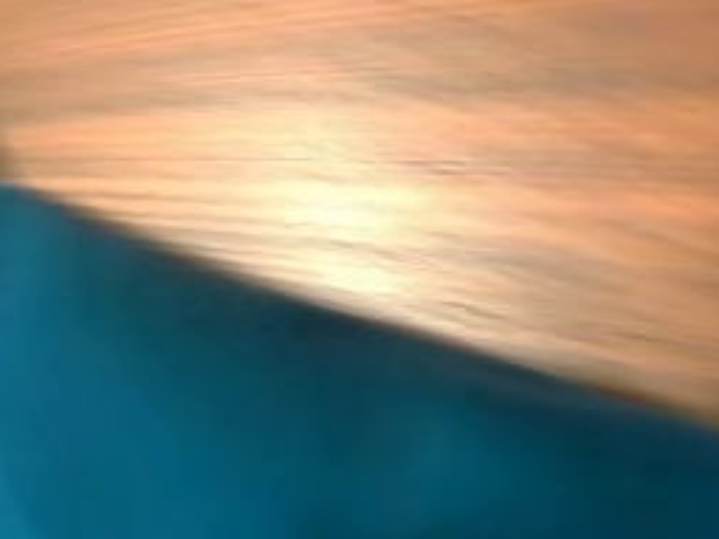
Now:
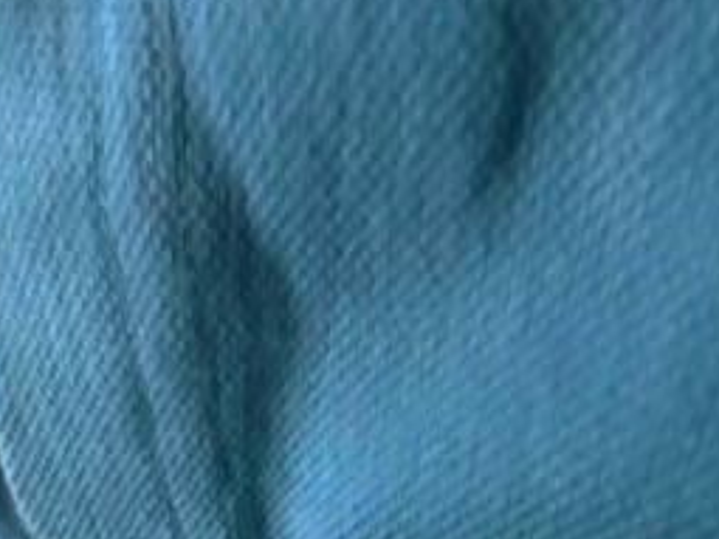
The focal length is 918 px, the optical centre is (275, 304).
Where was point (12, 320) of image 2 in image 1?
out of view
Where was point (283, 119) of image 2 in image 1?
out of view
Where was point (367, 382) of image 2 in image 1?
out of view
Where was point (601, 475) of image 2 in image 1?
out of view
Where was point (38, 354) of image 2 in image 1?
out of view
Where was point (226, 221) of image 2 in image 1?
out of view
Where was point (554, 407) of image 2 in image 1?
out of view
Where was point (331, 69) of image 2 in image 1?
out of view
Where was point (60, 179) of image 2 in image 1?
out of view
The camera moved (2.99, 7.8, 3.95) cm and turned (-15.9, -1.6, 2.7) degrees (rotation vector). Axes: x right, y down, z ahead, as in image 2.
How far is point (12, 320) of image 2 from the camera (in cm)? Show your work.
In image 1: out of view, so can't triangulate
Depth by eye ≈ 10.7 cm
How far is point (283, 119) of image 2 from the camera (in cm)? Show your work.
In image 1: out of view, so can't triangulate
Depth by eye ≈ 8.9 cm
